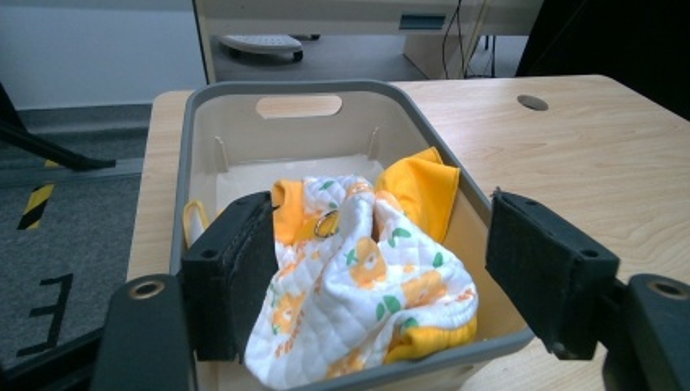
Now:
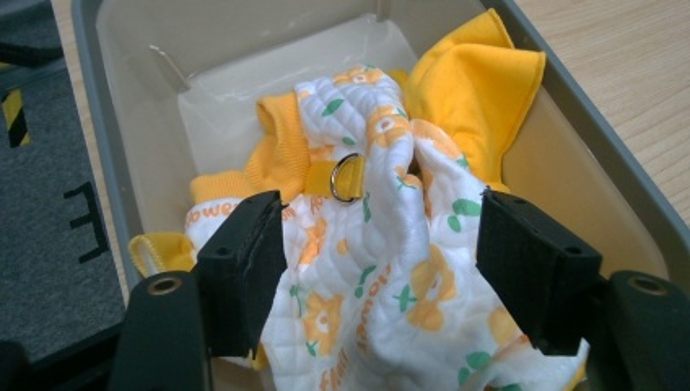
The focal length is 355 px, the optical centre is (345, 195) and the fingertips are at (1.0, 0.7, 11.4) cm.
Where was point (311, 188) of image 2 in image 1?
[299, 237]
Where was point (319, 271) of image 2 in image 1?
[295, 275]
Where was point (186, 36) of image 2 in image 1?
[240, 137]
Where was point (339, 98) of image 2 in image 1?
[332, 180]
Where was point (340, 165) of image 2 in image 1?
[325, 217]
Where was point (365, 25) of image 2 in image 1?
[358, 159]
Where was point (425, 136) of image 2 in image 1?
[382, 198]
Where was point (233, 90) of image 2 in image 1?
[258, 178]
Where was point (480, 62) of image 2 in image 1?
[422, 169]
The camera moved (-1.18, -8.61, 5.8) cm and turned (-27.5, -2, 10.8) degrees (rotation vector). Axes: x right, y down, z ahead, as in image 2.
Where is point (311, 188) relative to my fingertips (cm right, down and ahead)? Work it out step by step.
Same point in image 1: (299, 237)
Lens distortion: small
Corrected for the turn = (299, 237) rotated by (27.5, 2, -10.8) degrees = (302, 69)
Disparity in y = 69 - 188 = -119 px
Pixels from centre = 69 - 195 = -126 px
Depth = (focal length × move down - pixels from centre × move ahead) / disparity = (355 × (-8.61) - (-126) × 5.8) / (-119) = (-3056.55 - (-730.8)) / (-119) = -2325.75 / (-119) = 19.5 cm
Right of the camera = (x - centre x) × depth / focal length = (311 - 345) × 19.5 / 355 = -1.9 cm
Down from the camera = (y - centre y) × depth / focal length = (188 - 195) × 19.5 / 355 = -0.4 cm
Offset = (right, down, depth) - fingertips = (-1.9, -0.4, 19.5) - (1.0, 0.7, 11.4) = (-2.9, -1.1, 8.1) cm
Between the fingers? no
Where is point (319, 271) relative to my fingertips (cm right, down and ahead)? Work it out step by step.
Same point in image 1: (295, 275)
Lens distortion: small
Corrected for the turn = (295, 275) rotated by (27.5, 2, -10.8) degrees = (307, 109)
Disparity in y = 109 - 271 = -162 px
Pixels from centre = 109 - 195 = -86 px
Depth = (focal length × move down - pixels from centre × move ahead) / disparity = (355 × (-8.61) - (-86) × 5.8) / (-162) = (-3056.55 - (-498.8)) / (-162) = -2557.75 / (-162) = 15.8 cm
Right of the camera = (x - centre x) × depth / focal length = (319 - 345) × 15.8 / 355 = -1.2 cm
Down from the camera = (y - centre y) × depth / focal length = (271 - 195) × 15.8 / 355 = 3.4 cm
Offset = (right, down, depth) - fingertips = (-1.2, 3.4, 15.8) - (1.0, 0.7, 11.4) = (-2.2, 2.7, 4.4) cm
Between the fingers? no
